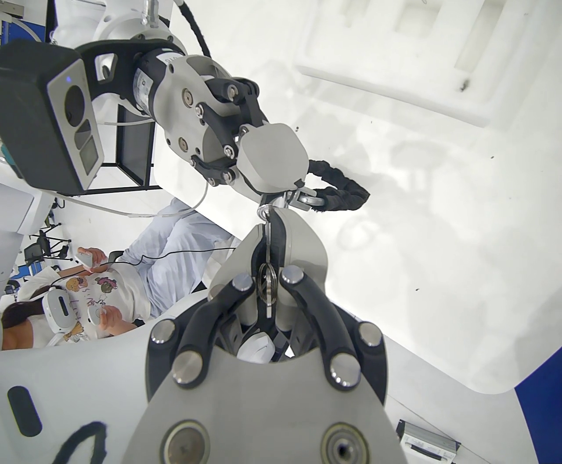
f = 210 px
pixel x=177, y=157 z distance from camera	60.7 centimeters
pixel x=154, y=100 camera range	15.2 centimeters
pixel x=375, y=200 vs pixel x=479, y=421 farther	Pixel x=479, y=421
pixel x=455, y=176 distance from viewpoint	29.8 centimeters
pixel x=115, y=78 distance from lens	14.7 centimeters
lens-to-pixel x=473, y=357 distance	32.5 centimeters
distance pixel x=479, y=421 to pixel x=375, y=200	132.7 centimeters
